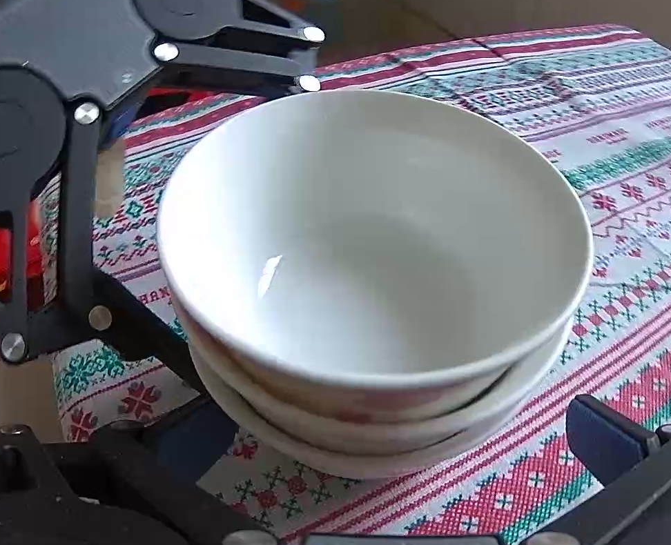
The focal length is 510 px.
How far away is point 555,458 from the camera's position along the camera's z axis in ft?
0.583

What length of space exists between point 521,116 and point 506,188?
0.221 meters

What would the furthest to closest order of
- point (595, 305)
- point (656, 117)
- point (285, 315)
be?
point (656, 117) → point (595, 305) → point (285, 315)

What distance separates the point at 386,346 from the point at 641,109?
0.343 meters

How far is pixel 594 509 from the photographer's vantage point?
6.1cm

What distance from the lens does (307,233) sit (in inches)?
6.12

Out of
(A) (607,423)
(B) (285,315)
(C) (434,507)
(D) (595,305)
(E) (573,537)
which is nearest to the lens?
(E) (573,537)

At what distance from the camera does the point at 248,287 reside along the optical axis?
0.141 m

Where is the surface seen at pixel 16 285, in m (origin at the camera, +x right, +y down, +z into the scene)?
(-0.093, 0.003, 0.128)

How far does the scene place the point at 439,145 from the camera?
0.153 metres

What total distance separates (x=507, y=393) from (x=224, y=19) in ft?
0.544

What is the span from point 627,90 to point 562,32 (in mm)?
120

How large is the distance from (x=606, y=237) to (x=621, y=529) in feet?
0.766

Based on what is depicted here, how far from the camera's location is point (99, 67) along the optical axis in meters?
0.149

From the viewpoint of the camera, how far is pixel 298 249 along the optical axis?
0.154 metres

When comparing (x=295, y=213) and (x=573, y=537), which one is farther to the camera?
(x=295, y=213)

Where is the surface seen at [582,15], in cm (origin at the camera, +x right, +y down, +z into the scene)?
(56.5, -61.8, 100.7)

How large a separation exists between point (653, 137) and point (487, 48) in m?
0.165

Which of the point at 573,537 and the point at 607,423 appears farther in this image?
the point at 607,423

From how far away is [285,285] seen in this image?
150 mm

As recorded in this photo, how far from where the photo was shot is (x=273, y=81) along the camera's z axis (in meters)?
0.195

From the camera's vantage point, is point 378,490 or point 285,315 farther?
point 378,490

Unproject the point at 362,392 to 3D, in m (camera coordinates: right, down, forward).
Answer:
(0.005, 0.023, 0.095)
